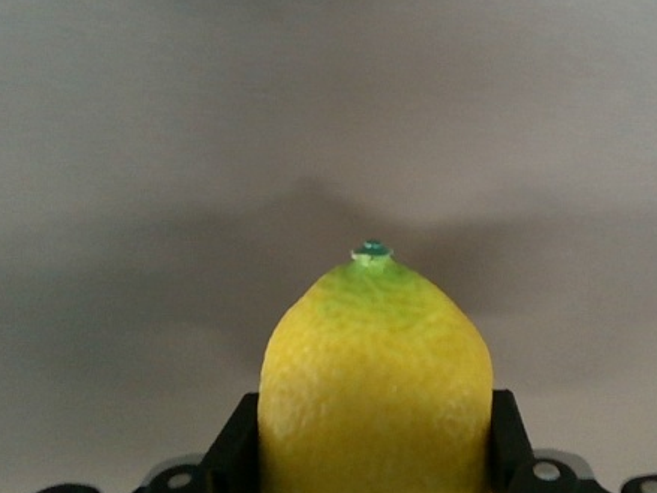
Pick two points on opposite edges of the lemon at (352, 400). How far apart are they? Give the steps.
True size ~ 5.6 cm
Edges: (259, 400), (490, 400)
Size in pixels = 490 - 259 = 231 px
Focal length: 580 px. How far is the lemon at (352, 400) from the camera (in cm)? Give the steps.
Depth = focal length * true size / size in pixels = 580 * 5.6 / 231 = 14.1 cm
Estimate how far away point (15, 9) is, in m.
0.172
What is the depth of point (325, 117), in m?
0.183
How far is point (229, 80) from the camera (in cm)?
17.9
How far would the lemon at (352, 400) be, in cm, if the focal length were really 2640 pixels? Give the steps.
Depth = focal length * true size / size in pixels = 2640 * 5.6 / 231 = 64.0 cm
